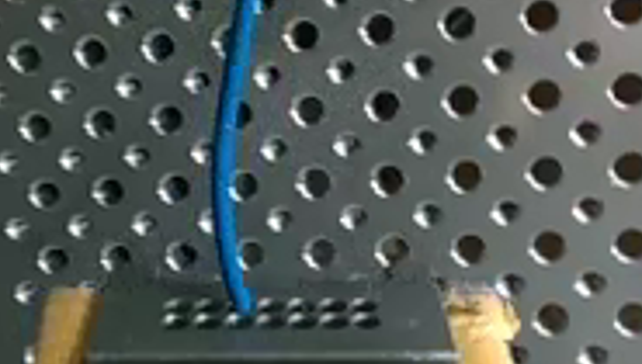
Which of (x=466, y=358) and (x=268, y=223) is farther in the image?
(x=268, y=223)

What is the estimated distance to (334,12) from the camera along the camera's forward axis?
0.271 metres

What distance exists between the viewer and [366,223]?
0.282 m

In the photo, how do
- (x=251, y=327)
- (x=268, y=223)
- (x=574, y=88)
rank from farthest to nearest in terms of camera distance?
(x=268, y=223)
(x=574, y=88)
(x=251, y=327)

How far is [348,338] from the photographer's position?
0.115 m

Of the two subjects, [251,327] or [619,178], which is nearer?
[251,327]

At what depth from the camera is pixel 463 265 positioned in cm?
28.0

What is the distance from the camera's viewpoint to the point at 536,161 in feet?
0.889

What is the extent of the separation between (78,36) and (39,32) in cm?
1.1

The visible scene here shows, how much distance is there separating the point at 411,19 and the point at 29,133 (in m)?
0.114

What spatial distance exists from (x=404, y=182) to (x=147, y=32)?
3.16 inches

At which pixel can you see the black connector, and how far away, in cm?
(268, 348), 11.3 cm

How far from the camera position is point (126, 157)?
0.291m

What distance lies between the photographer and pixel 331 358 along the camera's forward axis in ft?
0.366

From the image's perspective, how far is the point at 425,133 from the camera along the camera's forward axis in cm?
27.8

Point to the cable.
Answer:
(244, 46)

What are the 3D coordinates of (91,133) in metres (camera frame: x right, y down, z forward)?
(-0.065, -0.014, 0.291)

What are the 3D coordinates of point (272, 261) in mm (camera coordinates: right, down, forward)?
(-14, 22, 289)

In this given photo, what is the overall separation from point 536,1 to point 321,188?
75mm
